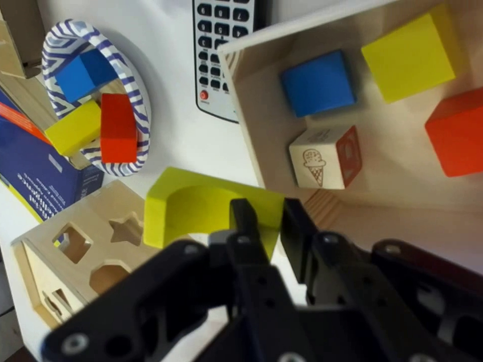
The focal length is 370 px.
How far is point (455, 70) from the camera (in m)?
0.16
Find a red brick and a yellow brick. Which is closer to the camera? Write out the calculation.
Red brick: at (119, 128), depth ≈ 31.5 cm
Yellow brick: at (73, 128), depth ≈ 37.8 cm
Comparison: 31.5 < 37.8
Answer: red brick
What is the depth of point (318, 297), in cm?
12.6
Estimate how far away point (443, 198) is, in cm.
20.8
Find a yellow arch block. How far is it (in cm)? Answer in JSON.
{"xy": [200, 201], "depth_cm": 17.9}
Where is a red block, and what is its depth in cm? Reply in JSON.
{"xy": [474, 128], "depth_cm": 16.7}
